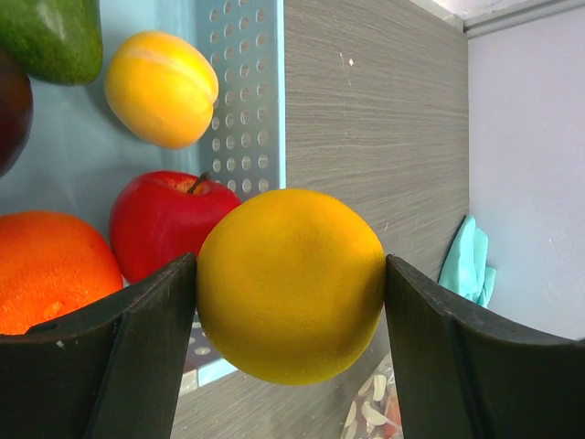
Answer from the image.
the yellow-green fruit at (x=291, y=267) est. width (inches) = 2.6
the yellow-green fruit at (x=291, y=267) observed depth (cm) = 12.0
